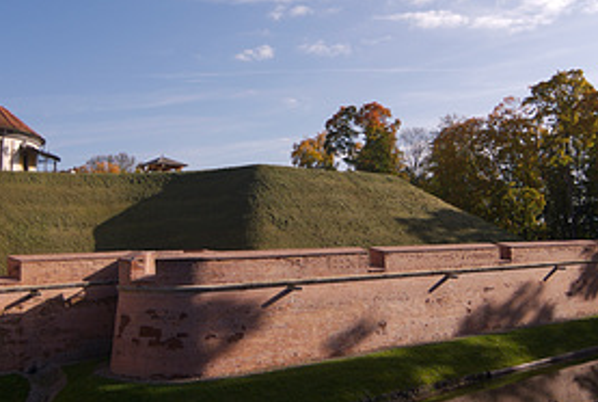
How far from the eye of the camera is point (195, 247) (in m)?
27.1

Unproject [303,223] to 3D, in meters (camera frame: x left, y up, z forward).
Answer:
(-0.15, -0.93, 29.48)

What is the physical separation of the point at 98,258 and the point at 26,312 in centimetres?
237

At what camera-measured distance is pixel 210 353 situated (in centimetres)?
1572

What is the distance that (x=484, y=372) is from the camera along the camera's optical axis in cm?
1853

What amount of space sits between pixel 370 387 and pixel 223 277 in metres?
4.26

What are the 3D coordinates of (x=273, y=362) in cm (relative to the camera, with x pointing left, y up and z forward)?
(65, -383, 1666)

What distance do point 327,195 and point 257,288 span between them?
16486mm

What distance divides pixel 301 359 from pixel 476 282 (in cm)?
711

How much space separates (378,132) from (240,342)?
116ft

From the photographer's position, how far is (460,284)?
69.1 ft

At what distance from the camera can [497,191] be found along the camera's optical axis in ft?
130

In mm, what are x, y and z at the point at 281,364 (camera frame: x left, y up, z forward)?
(444, -3916, 16801)

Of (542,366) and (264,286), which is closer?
(264,286)

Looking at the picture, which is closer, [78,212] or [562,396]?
[562,396]

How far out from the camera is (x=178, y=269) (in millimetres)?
15753

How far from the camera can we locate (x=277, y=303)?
16.8 m

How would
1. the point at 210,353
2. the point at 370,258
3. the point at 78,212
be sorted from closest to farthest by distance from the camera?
the point at 210,353, the point at 370,258, the point at 78,212

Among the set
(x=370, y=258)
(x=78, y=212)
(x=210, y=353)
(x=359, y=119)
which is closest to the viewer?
(x=210, y=353)

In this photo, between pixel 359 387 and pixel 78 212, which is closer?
pixel 359 387

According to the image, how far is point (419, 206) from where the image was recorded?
34782 mm

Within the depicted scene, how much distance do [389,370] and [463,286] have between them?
16.7ft

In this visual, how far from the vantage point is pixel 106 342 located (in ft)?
60.3
